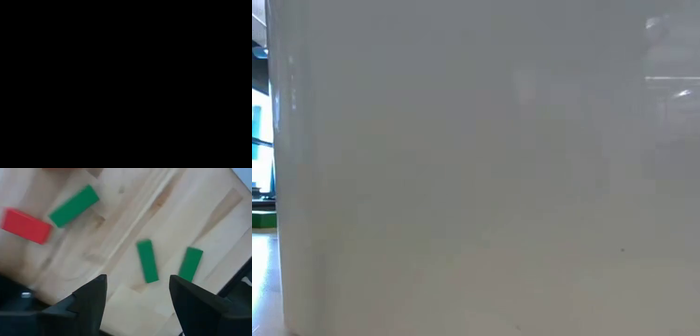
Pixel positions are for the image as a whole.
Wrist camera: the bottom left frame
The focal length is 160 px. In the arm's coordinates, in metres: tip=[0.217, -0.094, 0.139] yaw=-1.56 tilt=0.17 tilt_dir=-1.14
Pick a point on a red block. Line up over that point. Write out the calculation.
Red block: pixel (26, 225)
Going straight down, the gripper lands at: (118, 240)
Gap right in the picture ≈ -0.136 m
Gap up in the picture ≈ 0.029 m
Picture right, in the arm's axes = (cos(yaw), sin(yaw)) = (cos(-1.56), sin(-1.56)) = (0.011, -1.000)
Picture up, in the arm's axes = (-sin(yaw), cos(yaw)) = (1.000, 0.011)
Move = gap right × picture right + gap up × picture up = -0.136 × (0.011, -1.000) + 0.029 × (1.000, 0.011) = (0.028, 0.136) m
New position = tip + move = (0.217, -0.094) + (0.028, 0.136) = (0.245, 0.042) m
Distance to move = √(0.028² + 0.136²) = 0.139 m
Lined up to begin with (within 0.02 m)? 0.139 ≥ 0.02, so no
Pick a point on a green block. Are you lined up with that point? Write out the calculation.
Green block: pixel (74, 205)
Going straight down, the gripper lands at: (118, 240)
Gap right in the picture ≈ -0.064 m
Gap up in the picture ≈ 0.057 m
Picture right, in the arm's axes = (cos(yaw), sin(yaw)) = (cos(-1.56), sin(-1.56)) = (0.011, -1.000)
Picture up, in the arm's axes = (-sin(yaw), cos(yaw)) = (1.000, 0.011)
Move = gap right × picture right + gap up × picture up = -0.064 × (0.011, -1.000) + 0.057 × (1.000, 0.011) = (0.056, 0.065) m
New position = tip + move = (0.217, -0.094) + (0.056, 0.065) = (0.273, -0.029) m
Distance to move = √(0.056² + 0.065²) = 0.086 m
Lined up (within 0.02 m)? 0.086 ≥ 0.02, so no
